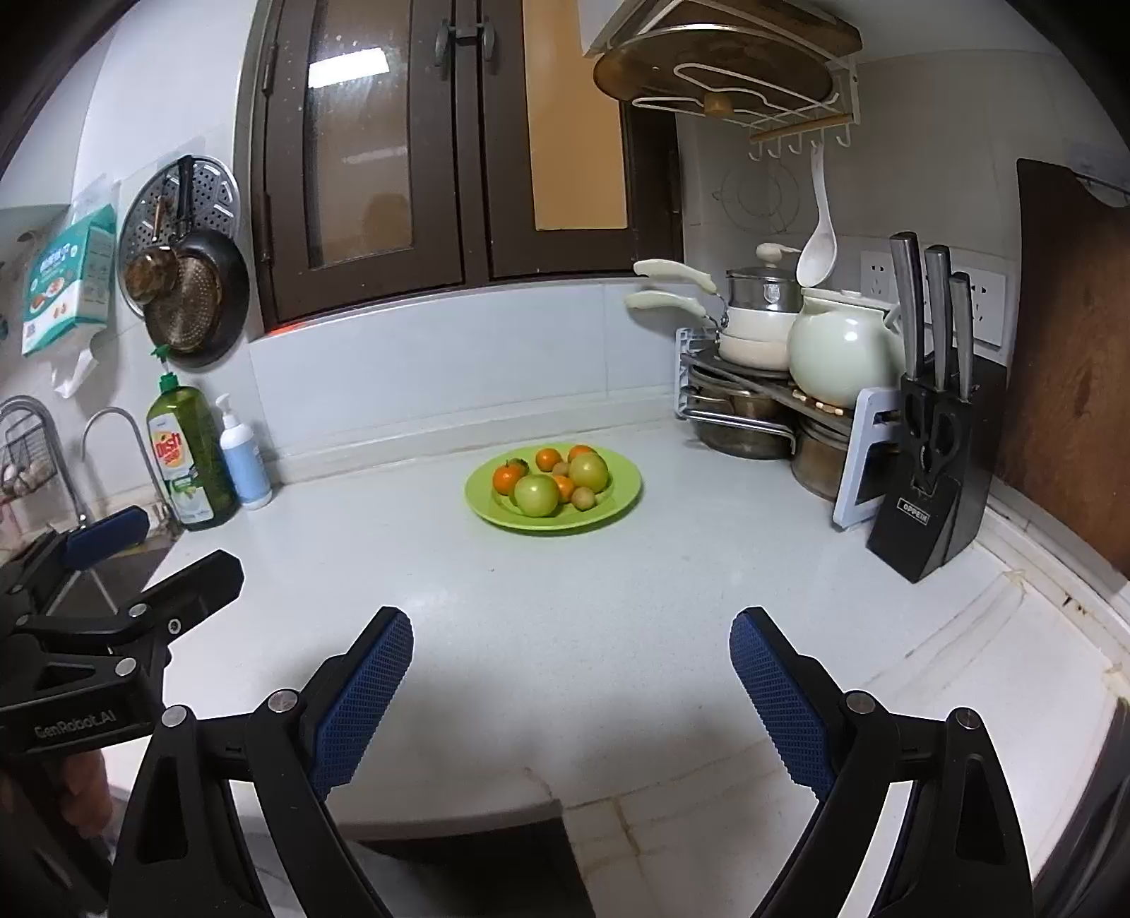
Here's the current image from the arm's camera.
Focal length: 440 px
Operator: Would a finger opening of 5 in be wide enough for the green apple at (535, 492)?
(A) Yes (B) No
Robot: A
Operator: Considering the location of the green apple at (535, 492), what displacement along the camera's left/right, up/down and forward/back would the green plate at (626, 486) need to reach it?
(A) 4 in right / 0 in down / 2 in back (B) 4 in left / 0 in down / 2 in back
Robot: B
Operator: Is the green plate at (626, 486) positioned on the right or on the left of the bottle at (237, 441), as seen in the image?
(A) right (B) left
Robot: A
